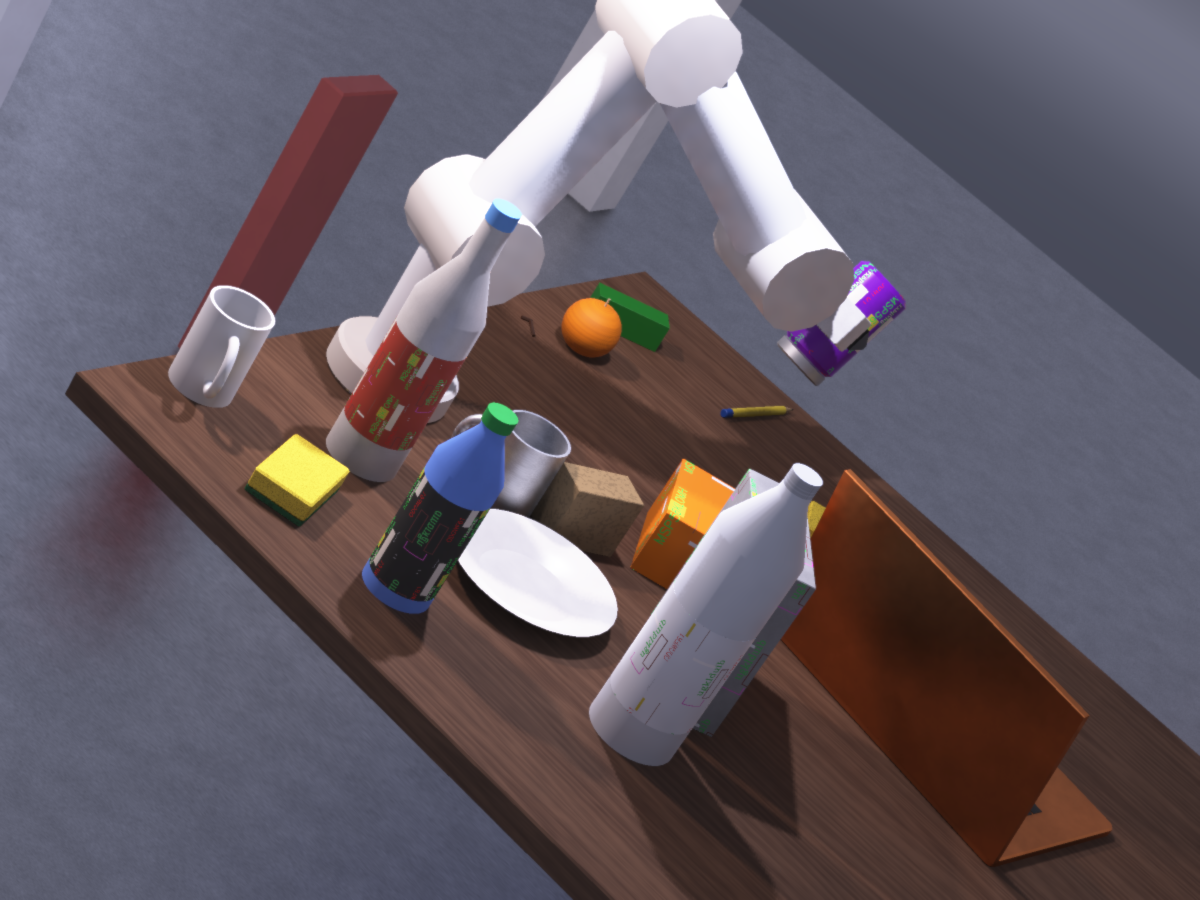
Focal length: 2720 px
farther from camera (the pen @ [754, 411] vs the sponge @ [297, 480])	The pen
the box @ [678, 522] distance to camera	2.69 m
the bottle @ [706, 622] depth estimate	2.37 m
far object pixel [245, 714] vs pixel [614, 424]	Pixel [245, 714]
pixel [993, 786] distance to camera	2.58 m
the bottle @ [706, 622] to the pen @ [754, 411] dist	0.81 m
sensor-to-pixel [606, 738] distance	2.44 m
